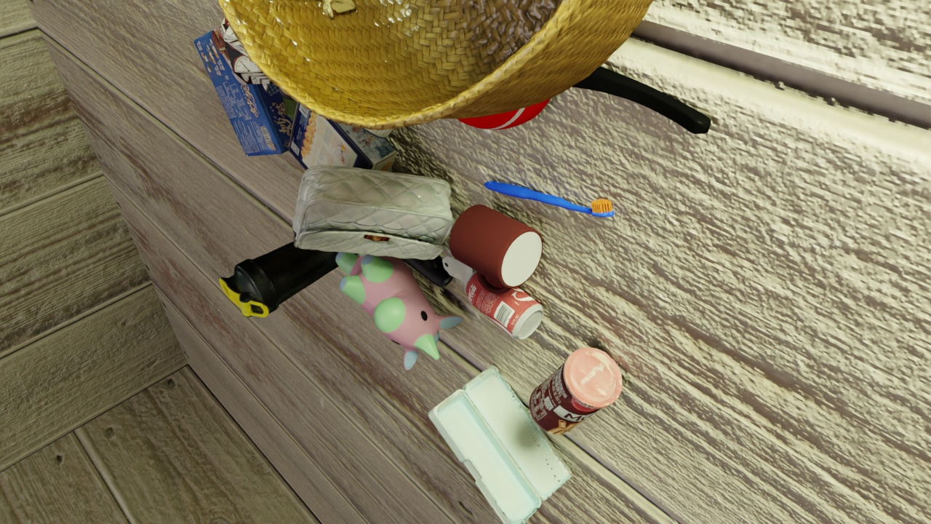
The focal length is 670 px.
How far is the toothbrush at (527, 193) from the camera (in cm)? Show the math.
Opposite edges: (485, 187), (612, 207)
True size parallel to the image plane ≈ 13.8 cm
Apparent size = √((612 - 485)² + (207 - 187)²) = 129 px
Distance from the camera = focal length · true size / apparent size = 670 · 13.8 / 129 = 71.7 cm
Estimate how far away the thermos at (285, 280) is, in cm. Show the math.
Opposite edges: (244, 316), (335, 253)
True size parallel to the image plane ≈ 18.5 cm
Apparent size = √((335 - 244)² + (316 - 253)²) = 111 px
Distance from the camera = focal length · true size / apparent size = 670 · 18.5 / 111 = 111.7 cm
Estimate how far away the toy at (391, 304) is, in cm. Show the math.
Opposite edges: (336, 256), (439, 357)
True size parallel to the image plane ≈ 22.0 cm
Apparent size = √((439 - 336)² + (357 - 256)²) = 144 px
Distance from the camera = focal length · true size / apparent size = 670 · 22.0 / 144 = 102.4 cm
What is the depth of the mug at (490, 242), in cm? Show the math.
Opposite edges: (456, 219), (534, 271)
True size parallel to the image plane ≈ 11.0 cm
Apparent size = √((534 - 456)² + (271 - 219)²) = 94 px
Distance from the camera = focal length · true size / apparent size = 670 · 11.0 / 94 = 78.4 cm
